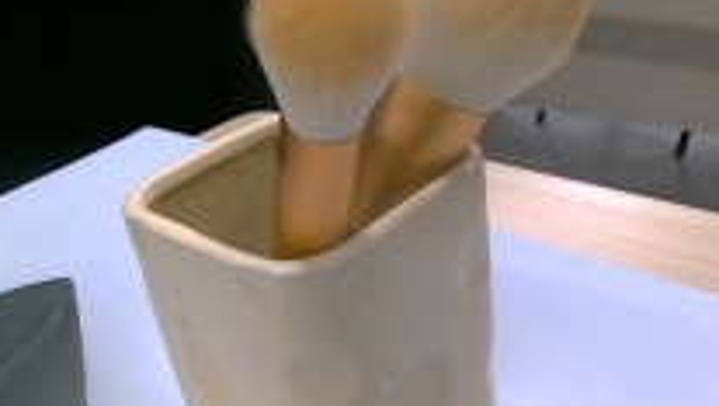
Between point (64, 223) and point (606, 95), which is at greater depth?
Point (606, 95).
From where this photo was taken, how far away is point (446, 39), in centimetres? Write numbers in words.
Eighteen centimetres.
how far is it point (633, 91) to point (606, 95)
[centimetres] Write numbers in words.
Six centimetres.
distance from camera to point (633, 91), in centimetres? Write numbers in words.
One hundred forty-three centimetres.
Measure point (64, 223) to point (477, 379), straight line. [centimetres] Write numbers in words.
Thirty-one centimetres.
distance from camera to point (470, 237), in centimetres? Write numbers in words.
Twenty centimetres.
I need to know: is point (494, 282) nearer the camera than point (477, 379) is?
Nope.
